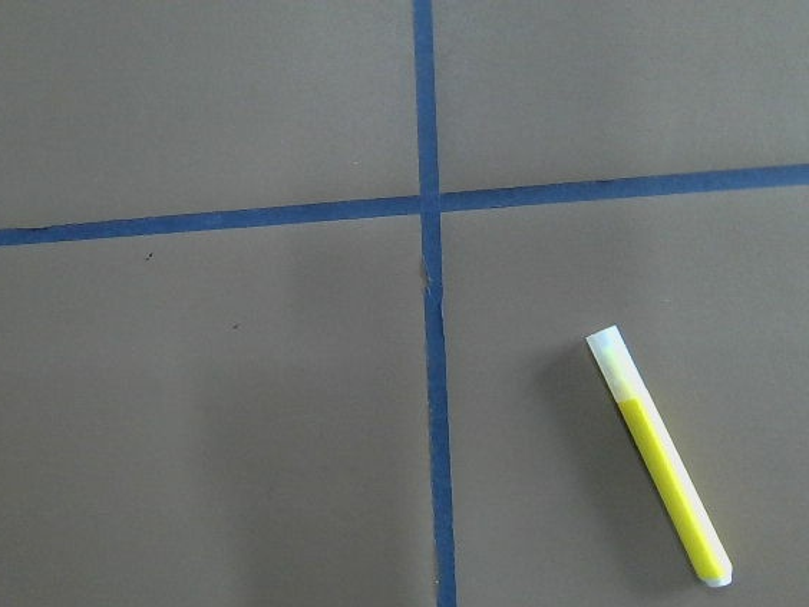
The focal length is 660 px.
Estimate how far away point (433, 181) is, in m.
0.352
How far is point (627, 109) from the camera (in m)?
0.339
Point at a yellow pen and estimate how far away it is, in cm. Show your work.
Location: (699, 537)
Edges: (601, 332), (722, 586)
Apparent span = √((722 − 601)² + (586 − 332)²) = 281 px
Actual span ≈ 13.3 cm
Depth = focal length × actual span / apparent span = 660 × 13.3 / 281 = 31.2 cm
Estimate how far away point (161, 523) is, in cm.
36.8
